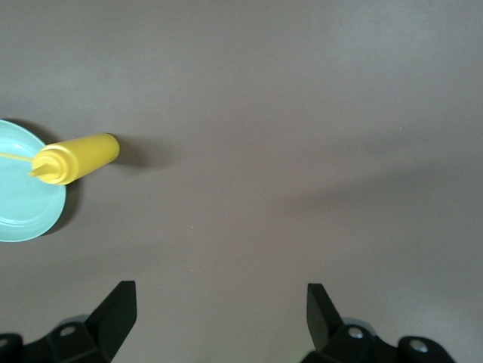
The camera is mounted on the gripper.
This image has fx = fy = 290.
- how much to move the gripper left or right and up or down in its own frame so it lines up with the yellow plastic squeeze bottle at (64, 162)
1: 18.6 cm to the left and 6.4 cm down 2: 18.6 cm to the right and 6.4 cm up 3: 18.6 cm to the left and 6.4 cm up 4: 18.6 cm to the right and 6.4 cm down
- 3
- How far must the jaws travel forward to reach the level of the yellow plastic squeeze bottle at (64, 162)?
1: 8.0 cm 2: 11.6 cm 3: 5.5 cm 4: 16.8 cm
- 4
